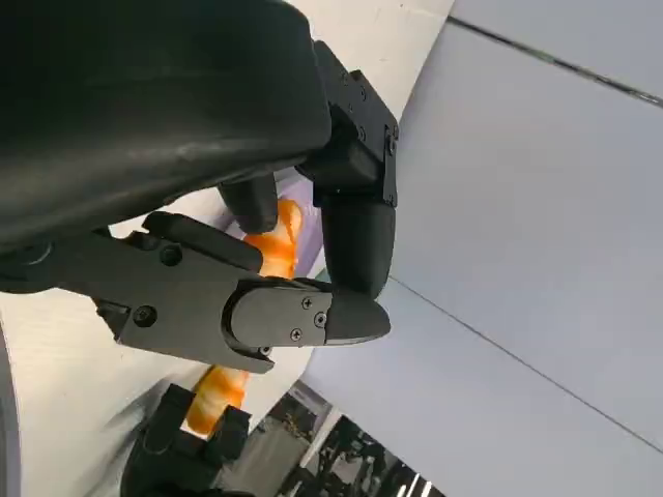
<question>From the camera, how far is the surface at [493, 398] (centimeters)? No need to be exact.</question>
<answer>About 74 centimeters.</answer>
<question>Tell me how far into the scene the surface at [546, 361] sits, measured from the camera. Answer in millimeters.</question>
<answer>About 668 millimeters.</answer>
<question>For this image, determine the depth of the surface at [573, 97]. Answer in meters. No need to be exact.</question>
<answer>About 0.52 meters.</answer>
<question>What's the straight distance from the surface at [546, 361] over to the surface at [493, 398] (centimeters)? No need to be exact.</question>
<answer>About 13 centimeters.</answer>
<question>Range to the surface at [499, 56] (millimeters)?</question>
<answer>About 539 millimeters.</answer>
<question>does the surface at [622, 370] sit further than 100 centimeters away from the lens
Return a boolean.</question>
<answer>False</answer>
